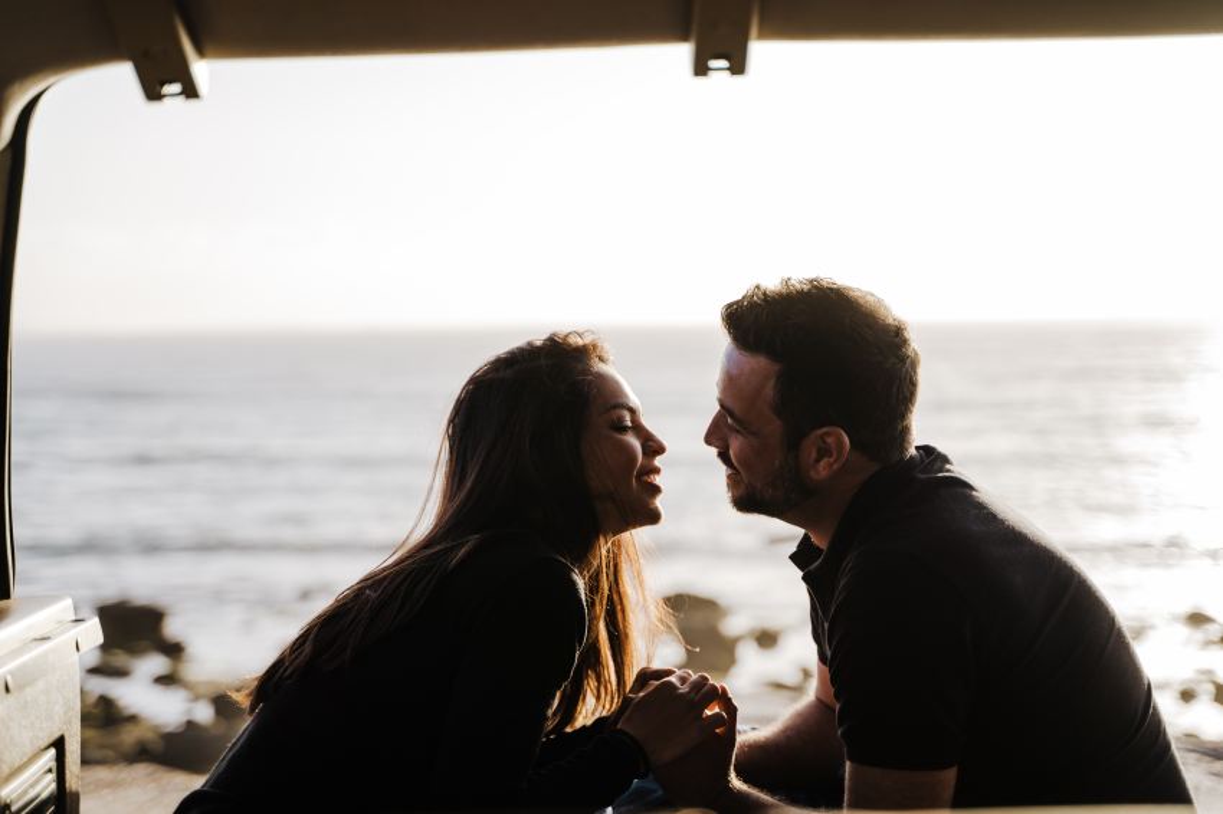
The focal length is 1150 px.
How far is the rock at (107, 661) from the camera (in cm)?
804.7
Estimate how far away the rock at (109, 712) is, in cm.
680.3
